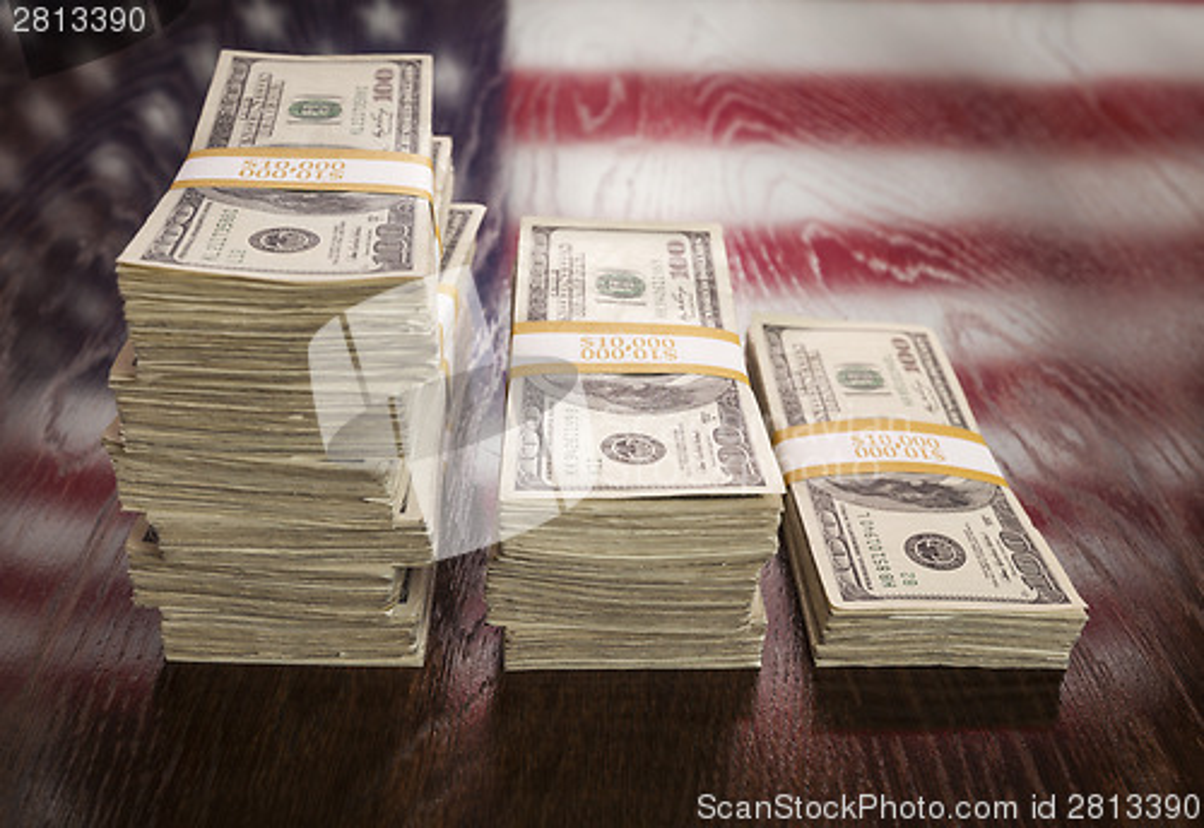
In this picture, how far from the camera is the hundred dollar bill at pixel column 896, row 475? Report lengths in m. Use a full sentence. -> The hundred dollar bill at pixel column 896, row 475 lies at roughly 0.522 metres from the camera.
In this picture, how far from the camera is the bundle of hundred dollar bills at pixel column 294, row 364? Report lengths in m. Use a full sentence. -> The bundle of hundred dollar bills at pixel column 294, row 364 lies at roughly 0.442 metres from the camera.
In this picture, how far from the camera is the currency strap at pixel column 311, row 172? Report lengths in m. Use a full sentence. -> The currency strap at pixel column 311, row 172 lies at roughly 0.492 metres from the camera.
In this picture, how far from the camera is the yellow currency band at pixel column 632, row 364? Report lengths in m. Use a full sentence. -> The yellow currency band at pixel column 632, row 364 lies at roughly 0.507 metres from the camera.
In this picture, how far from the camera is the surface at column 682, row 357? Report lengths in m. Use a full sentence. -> The surface at column 682, row 357 lies at roughly 0.512 metres from the camera.
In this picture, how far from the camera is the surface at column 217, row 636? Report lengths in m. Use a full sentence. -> The surface at column 217, row 636 lies at roughly 0.481 metres from the camera.
